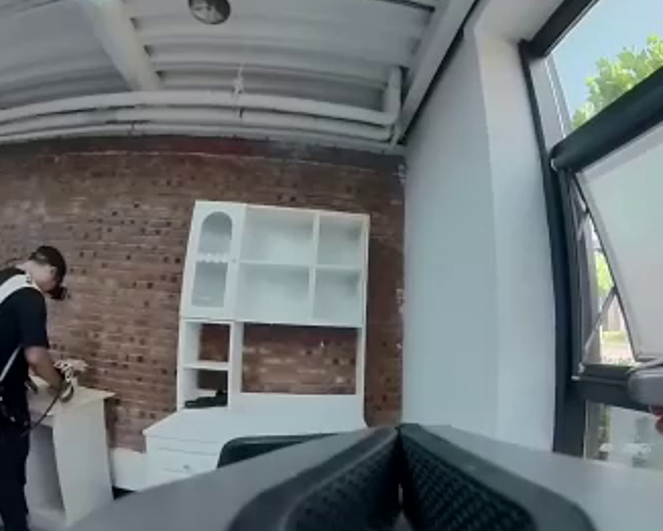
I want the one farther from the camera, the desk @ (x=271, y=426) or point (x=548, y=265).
The desk @ (x=271, y=426), I'd say.
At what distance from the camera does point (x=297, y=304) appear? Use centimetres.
Looks like 186.4 centimetres.
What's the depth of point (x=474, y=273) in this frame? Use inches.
41.5 inches or so.
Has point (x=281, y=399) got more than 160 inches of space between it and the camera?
no
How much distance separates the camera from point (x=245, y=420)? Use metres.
Around 1.447 metres.
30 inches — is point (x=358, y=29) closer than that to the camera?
no
